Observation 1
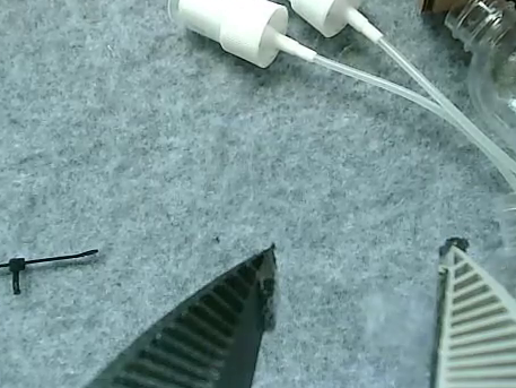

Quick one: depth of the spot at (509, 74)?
roughly 15.7cm
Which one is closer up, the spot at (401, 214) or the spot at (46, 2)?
the spot at (401, 214)
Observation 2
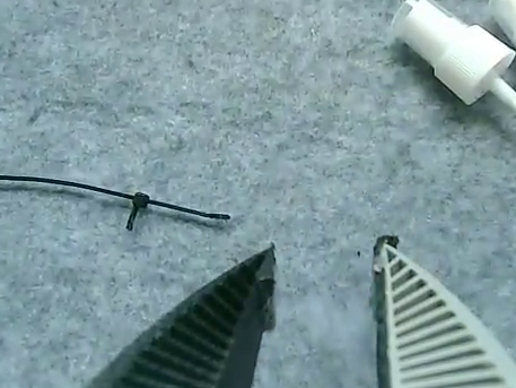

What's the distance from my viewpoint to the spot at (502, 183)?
roughly 17.3cm
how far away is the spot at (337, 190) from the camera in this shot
roughly 18.2cm
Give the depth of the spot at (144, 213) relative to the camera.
roughly 19.4cm
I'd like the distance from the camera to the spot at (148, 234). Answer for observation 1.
roughly 20.0cm
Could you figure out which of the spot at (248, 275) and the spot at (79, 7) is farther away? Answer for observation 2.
the spot at (79, 7)
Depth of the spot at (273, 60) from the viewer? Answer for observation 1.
roughly 19.5cm
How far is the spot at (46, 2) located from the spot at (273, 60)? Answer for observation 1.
roughly 10.2cm
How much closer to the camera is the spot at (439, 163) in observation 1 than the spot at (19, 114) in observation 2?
3.8cm
